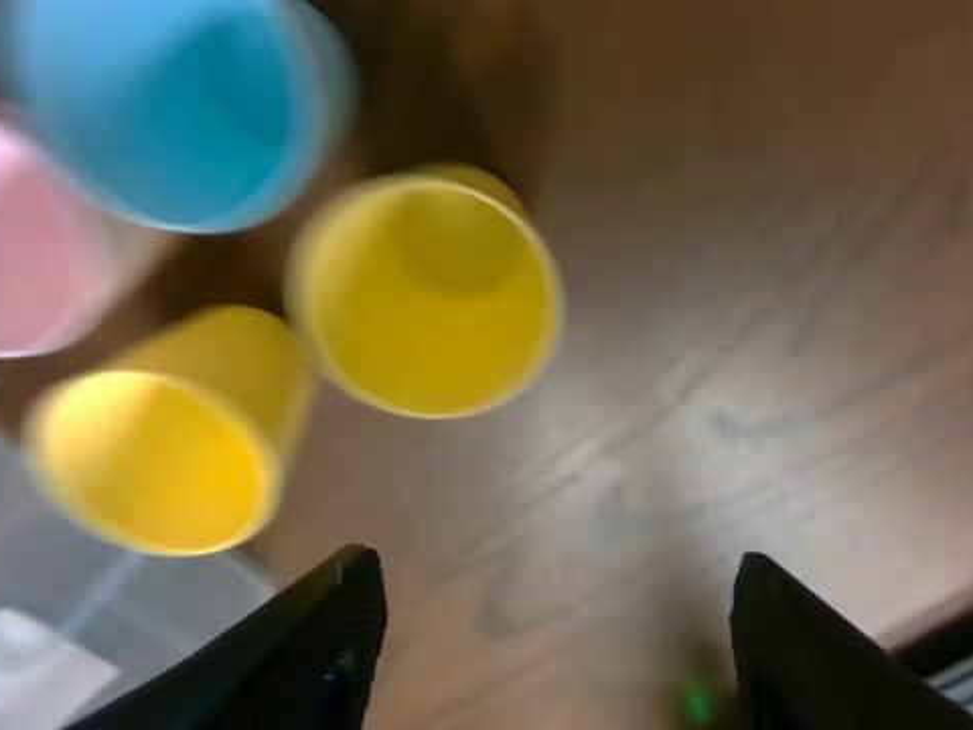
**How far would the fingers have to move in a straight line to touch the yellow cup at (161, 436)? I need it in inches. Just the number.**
8.2

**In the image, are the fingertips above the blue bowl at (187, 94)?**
no

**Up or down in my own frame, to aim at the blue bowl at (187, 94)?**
up

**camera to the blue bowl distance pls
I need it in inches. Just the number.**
8.6

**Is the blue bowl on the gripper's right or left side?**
left

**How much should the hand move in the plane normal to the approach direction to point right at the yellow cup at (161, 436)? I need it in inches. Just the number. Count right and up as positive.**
-5.8, -2.2

